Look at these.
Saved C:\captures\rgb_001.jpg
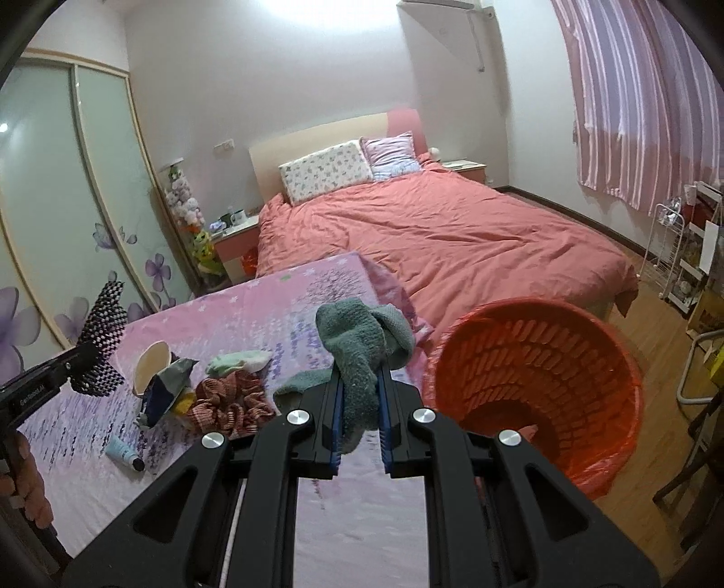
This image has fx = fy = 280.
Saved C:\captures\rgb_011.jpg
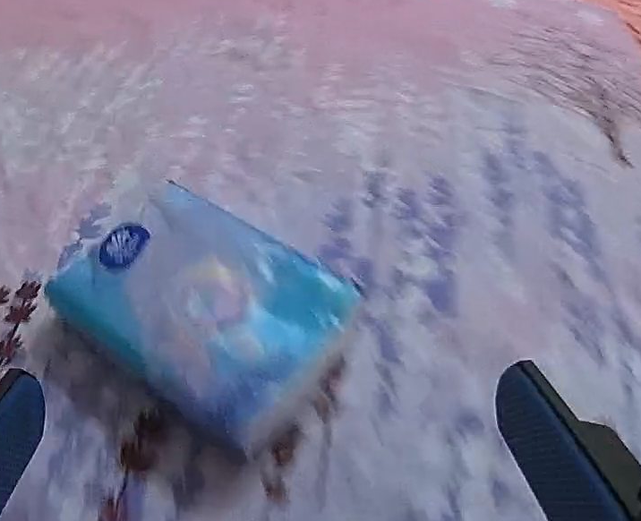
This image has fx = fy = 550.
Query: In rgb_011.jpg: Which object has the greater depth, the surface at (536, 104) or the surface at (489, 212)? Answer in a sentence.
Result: The farther one is the surface at (536, 104).
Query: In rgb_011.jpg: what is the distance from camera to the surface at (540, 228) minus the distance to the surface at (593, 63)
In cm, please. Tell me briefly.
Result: Roughly -8.7 centimeters.
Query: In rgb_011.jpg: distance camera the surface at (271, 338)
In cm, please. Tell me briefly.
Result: About 13.9 centimeters.
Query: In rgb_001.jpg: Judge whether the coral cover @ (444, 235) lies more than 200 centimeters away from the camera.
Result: Nope.
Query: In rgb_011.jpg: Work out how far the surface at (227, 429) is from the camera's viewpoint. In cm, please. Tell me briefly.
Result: 12.7 centimeters, roughly.
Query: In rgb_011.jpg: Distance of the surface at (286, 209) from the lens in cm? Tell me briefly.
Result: Somewhere near 19.8 centimeters.
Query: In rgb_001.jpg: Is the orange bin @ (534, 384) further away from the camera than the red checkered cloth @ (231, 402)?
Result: Yep.
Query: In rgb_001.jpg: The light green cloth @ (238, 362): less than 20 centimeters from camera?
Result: Nope.
